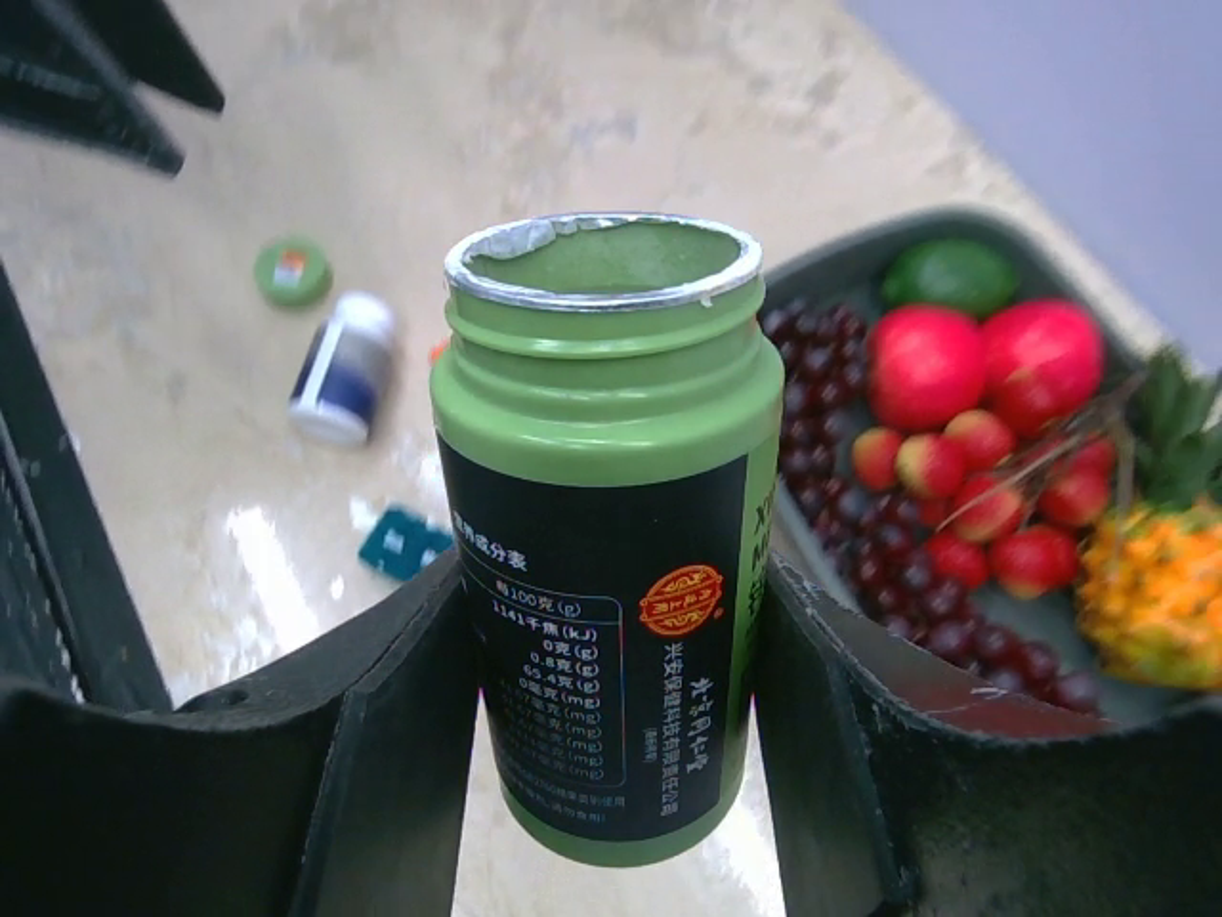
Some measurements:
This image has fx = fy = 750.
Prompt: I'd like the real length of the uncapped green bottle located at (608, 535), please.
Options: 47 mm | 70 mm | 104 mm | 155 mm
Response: 104 mm

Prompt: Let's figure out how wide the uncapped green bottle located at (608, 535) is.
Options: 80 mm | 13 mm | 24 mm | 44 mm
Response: 44 mm

